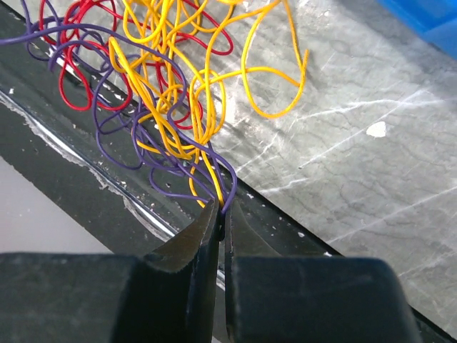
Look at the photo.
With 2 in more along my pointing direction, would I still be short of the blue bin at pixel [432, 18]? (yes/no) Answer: No.
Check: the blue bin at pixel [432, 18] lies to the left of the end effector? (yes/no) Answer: No.
